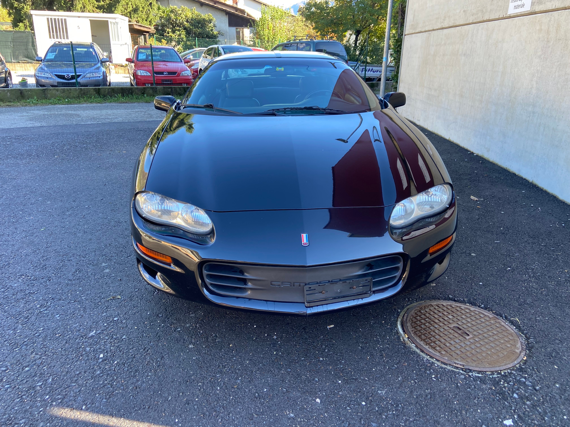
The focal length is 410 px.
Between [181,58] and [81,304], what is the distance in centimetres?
1289

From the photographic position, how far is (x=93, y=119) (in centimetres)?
912

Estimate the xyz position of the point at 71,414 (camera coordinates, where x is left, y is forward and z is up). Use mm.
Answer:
(954, 1845, -899)

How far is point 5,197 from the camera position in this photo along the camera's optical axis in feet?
14.8

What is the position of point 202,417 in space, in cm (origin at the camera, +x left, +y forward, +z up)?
(37, 184, -91)

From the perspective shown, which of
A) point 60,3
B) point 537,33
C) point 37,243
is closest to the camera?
point 37,243

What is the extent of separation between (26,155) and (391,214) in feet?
19.7

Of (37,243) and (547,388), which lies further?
(37,243)

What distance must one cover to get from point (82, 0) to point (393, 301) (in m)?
32.0

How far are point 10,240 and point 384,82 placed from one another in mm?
10542

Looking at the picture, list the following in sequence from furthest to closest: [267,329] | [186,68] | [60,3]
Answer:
[60,3], [186,68], [267,329]

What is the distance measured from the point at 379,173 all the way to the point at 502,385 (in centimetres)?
125

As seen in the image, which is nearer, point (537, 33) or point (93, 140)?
point (537, 33)

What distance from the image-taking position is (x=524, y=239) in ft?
11.8

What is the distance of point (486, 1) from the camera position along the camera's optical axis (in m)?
6.17

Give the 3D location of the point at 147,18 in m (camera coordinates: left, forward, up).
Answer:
(10.15, 30.41, 14.41)

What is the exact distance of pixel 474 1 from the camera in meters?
6.54

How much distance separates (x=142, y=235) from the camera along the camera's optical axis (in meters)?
2.22

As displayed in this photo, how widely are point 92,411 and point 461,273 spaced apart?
2.51 m

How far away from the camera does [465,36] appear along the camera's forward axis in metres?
6.81

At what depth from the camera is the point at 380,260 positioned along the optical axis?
211 cm

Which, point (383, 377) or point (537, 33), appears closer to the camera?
point (383, 377)

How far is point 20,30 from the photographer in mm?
28281
